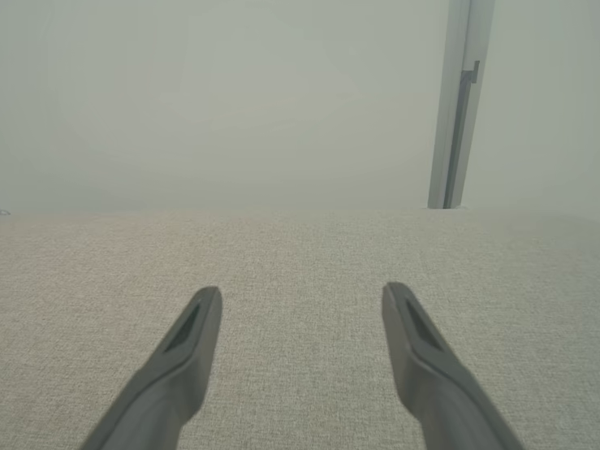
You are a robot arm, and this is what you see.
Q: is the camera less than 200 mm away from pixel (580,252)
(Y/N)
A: N.
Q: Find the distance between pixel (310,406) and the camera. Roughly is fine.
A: 23 cm.
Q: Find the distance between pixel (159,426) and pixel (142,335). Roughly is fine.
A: 25 cm.
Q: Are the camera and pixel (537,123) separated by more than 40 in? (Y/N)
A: N.
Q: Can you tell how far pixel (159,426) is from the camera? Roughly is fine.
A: 7 cm.
